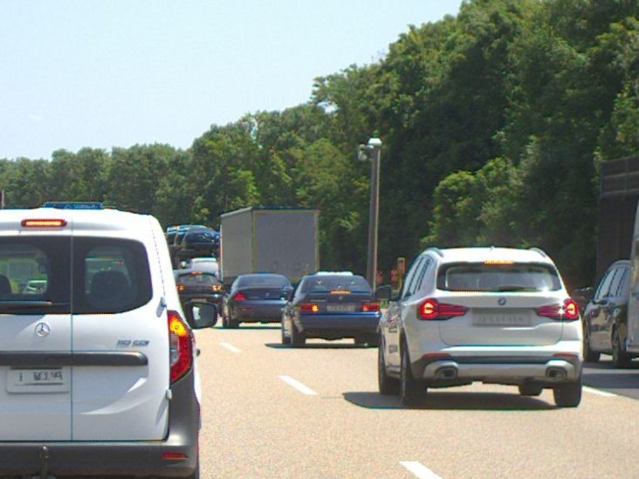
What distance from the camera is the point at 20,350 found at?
16.1 metres

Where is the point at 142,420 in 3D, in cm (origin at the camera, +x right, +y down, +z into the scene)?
(-96, 98, 1623)

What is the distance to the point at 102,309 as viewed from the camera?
53.1 ft

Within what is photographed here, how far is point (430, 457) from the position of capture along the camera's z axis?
71.7ft

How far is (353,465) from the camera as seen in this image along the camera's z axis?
20877 mm

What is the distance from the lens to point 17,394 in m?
16.2

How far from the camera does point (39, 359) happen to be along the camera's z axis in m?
16.2

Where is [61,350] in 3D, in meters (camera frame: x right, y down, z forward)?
(-1.39, 0.59, 16.11)

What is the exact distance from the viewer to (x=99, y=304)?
53.2 ft

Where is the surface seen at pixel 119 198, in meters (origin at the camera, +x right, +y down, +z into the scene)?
(-1.12, -0.23, 16.72)

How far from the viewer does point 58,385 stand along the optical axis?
1628 centimetres

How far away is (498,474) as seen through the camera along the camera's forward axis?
797 inches
